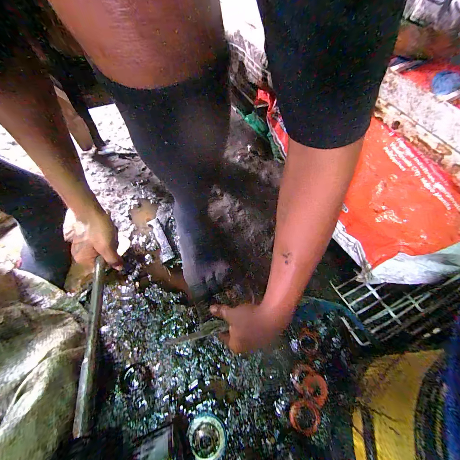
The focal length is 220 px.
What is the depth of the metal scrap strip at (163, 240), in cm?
53.4
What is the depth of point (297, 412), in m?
0.385
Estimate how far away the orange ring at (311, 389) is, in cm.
40.8
